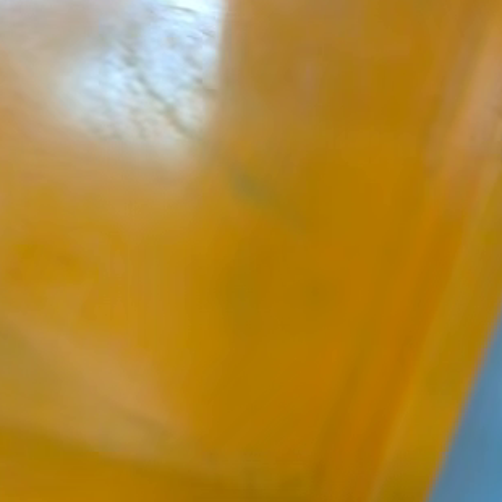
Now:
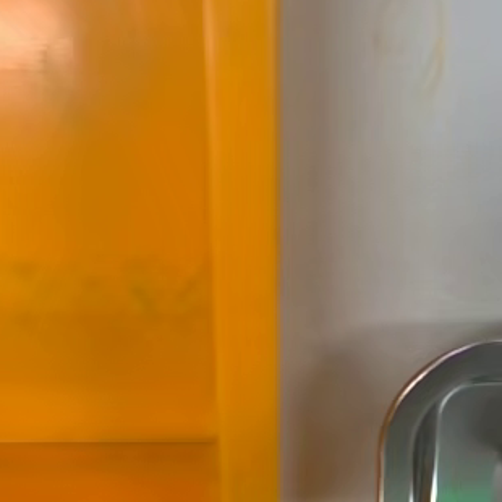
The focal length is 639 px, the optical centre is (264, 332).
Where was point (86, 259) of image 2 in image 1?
[211, 435]
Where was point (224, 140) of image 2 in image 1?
[400, 464]
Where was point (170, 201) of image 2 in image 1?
[301, 411]
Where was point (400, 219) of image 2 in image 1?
[492, 478]
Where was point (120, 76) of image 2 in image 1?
[294, 304]
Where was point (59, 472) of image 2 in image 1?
out of view
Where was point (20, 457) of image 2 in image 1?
out of view
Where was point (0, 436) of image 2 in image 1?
out of view
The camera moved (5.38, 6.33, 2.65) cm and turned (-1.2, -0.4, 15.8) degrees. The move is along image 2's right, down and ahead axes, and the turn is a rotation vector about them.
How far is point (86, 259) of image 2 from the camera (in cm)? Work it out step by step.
In image 1: (211, 435)
Lens distortion: small
Without the rotation = (211, 435) rotated by (1.2, 0.4, -15.8) degrees = (244, 431)
Shift in y = 431 − 259 = 172 px
Pixels from centre = 431 − 332 = 99 px
Depth = (focal length × move down − pixels from centre × move ahead) / shift = (639 × 6.33 − 99 × 2.65) / 172 = (4044.87 − 262.35) / 172 = 3782.52 / 172 = 22.0 cm
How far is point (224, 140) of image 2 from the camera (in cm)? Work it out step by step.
In image 1: (400, 464)
Lens distortion: small
Without the rotation = (400, 464) rotated by (1.2, 0.4, -15.8) degrees = (433, 408)
Shift in y = 408 − 140 = 268 px
Pixels from centre = 408 − 332 = 76 px
Depth = (focal length × move down − pixels from centre × move ahead) / shift = (639 × 6.33 − 76 × 2.65) / 268 = (4044.87 − 201.4) / 268 = 3843.47 / 268 = 14.3 cm
